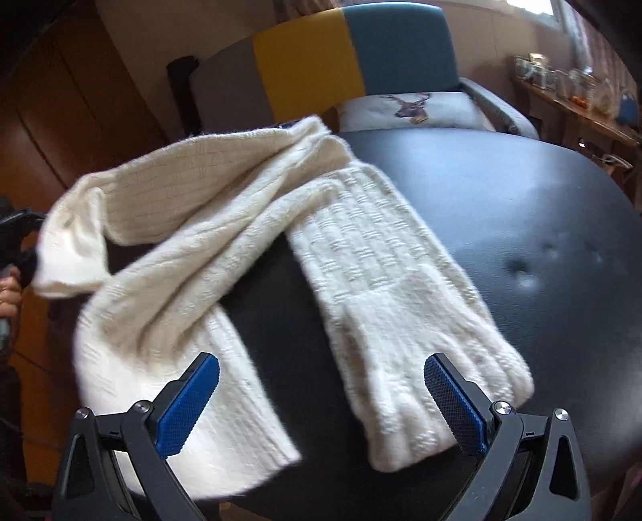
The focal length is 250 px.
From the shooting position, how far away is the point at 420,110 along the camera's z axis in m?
0.580

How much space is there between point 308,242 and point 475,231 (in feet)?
0.612

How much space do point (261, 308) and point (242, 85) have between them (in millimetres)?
1029

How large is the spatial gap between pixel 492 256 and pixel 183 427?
0.280 meters

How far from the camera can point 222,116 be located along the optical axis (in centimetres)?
87.8

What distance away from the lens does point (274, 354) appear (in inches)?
8.02

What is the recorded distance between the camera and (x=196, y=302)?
223 mm

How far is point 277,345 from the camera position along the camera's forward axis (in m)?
0.208

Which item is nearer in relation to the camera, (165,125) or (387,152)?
(387,152)

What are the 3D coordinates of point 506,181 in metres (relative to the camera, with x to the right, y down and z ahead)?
(0.269, -0.143, 0.263)

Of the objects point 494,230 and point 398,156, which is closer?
point 494,230

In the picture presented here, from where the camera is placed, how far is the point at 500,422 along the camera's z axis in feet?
0.195

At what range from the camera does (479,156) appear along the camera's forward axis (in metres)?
0.307

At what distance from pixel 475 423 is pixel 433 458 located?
99 mm

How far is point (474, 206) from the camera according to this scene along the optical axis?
25.1 cm

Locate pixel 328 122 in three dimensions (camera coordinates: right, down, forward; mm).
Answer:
(30, -620, 835)

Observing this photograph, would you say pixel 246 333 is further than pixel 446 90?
No

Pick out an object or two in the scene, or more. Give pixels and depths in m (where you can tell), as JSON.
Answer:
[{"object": "ribbed cuff", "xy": [421, 408]}, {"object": "yellow-and-teal chair", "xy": [353, 64]}, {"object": "black tabletop", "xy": [501, 209], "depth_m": 0.239}, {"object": "deer-print cushion", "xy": [409, 110], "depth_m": 0.591}]
